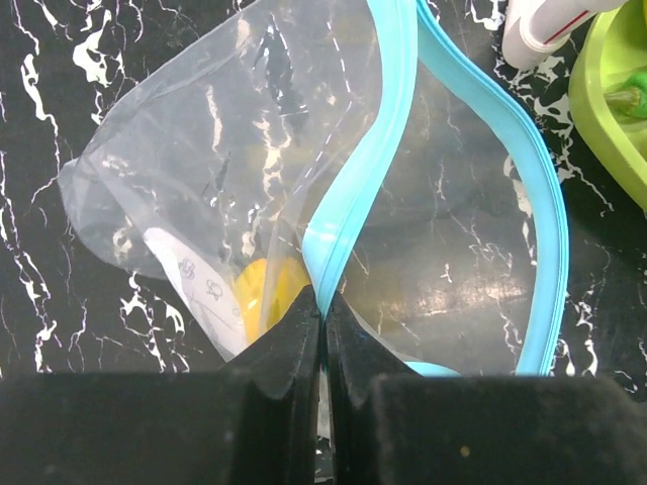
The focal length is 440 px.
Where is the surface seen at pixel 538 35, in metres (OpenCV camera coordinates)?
(0.135, -0.130, 0.272)

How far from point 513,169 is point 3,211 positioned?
0.42 meters

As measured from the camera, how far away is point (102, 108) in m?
0.35

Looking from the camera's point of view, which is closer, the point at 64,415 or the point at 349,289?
the point at 64,415

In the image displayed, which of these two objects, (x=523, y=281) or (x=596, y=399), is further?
(x=523, y=281)

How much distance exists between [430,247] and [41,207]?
0.32 m

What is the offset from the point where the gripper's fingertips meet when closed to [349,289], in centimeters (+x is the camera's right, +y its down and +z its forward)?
(2.1, 1.9, 20.3)

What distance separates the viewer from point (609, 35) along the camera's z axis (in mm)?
311

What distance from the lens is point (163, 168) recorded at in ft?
1.12

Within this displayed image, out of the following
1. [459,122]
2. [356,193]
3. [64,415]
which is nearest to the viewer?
[64,415]

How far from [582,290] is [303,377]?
1.088ft

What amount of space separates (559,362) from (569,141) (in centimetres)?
17.3

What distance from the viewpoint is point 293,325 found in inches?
4.15

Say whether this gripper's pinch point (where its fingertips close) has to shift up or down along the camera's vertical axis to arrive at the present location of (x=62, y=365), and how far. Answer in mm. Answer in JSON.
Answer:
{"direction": "down", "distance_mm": 87}

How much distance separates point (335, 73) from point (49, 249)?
277 millimetres

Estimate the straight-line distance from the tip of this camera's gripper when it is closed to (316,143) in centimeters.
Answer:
21.6

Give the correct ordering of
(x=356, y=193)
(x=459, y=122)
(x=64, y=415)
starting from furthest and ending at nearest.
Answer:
1. (x=459, y=122)
2. (x=356, y=193)
3. (x=64, y=415)

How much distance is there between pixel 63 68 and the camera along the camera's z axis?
35.3cm

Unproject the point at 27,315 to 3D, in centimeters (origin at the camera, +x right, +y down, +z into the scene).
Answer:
(-25.4, 6.3, 37.4)

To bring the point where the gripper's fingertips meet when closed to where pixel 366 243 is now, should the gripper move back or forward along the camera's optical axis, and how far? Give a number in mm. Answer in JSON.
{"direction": "forward", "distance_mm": 198}

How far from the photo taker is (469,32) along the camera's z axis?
32.8cm

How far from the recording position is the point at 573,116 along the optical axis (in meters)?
0.30

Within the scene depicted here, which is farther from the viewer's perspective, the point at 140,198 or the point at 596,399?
the point at 140,198

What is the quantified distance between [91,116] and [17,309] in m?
0.18

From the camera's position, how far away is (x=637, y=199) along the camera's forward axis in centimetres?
29.6

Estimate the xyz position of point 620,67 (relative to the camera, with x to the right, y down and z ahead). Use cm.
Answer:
(22.0, -13.0, 31.8)

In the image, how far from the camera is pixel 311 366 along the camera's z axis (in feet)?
0.31
